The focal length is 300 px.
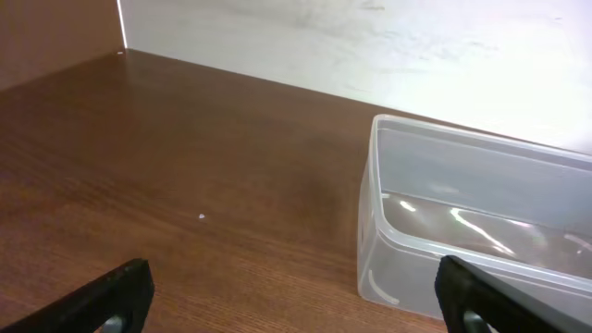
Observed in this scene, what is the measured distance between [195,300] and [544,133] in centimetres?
64.3

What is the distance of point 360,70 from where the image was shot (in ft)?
1.901

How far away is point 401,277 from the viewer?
0.781 ft

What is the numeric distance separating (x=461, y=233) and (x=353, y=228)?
0.127 metres

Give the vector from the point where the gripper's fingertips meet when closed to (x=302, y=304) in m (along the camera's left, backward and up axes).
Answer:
(-0.005, -0.159, -0.083)

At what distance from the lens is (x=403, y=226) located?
34.4cm

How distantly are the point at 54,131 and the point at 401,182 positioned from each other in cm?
47.6

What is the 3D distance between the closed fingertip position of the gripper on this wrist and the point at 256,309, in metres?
0.175

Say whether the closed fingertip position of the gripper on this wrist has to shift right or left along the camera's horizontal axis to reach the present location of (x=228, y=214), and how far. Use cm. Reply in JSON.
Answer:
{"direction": "left", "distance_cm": 7.5}

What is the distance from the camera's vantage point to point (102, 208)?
1.018 feet

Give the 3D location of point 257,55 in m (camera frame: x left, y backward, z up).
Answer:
(0.083, -0.619, 0.232)

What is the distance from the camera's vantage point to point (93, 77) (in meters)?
0.552

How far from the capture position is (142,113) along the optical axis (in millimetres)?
471

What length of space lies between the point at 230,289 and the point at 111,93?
17.02 inches

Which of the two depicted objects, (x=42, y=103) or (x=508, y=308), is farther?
(x=42, y=103)

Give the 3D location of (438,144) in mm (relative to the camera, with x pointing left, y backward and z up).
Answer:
(-177, -376, 28)

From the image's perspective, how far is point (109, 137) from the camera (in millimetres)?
412

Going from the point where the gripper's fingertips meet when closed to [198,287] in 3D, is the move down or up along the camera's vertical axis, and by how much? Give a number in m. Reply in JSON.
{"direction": "down", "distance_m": 0.068}

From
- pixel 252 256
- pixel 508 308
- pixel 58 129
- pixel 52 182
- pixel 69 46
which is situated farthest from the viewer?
pixel 69 46

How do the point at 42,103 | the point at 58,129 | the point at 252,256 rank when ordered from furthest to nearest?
the point at 42,103
the point at 58,129
the point at 252,256

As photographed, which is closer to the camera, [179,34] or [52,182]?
[52,182]

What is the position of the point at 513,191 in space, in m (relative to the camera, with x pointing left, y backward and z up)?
(-0.278, -0.383, -0.030)

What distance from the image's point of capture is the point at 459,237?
0.340 metres

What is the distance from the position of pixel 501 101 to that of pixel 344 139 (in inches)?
12.16

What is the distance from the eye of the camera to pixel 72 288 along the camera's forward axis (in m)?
0.240

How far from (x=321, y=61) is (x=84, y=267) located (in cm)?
50.2

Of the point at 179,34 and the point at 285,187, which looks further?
the point at 179,34
